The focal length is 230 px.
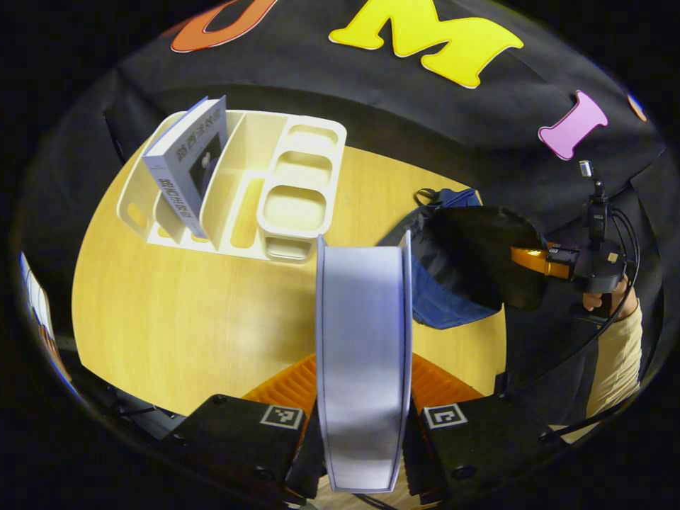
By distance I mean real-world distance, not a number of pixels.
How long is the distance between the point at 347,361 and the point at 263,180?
0.46 m

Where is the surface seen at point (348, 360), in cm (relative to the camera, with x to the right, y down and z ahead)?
(0.3, 4.9, 8.3)

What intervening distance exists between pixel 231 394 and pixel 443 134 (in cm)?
76.9

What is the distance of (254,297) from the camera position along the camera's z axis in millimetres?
369

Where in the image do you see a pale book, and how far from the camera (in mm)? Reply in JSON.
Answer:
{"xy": [363, 340], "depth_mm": 85}

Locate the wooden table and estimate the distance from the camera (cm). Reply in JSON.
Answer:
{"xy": [197, 319], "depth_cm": 32.6}

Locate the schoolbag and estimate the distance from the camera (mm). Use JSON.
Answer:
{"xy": [445, 298], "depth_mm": 438}

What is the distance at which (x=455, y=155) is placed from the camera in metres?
0.49

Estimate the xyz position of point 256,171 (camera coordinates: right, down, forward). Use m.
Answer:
(-0.187, -0.204, 0.435)

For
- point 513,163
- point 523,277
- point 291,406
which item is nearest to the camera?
point 291,406

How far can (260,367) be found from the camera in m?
0.33

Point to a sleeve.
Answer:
[615,347]

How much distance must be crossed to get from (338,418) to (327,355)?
3.7 cm

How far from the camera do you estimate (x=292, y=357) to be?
353 millimetres

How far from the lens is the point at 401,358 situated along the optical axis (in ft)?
0.27

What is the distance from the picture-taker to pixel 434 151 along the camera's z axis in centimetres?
49.2

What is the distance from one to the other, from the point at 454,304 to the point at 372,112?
52.2 cm

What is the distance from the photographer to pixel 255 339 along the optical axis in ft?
1.13

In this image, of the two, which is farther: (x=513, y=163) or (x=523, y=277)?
(x=513, y=163)

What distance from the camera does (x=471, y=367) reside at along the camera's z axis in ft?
1.45

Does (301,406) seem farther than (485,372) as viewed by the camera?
No

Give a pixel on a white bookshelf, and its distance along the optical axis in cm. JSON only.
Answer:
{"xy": [246, 177], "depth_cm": 43.6}
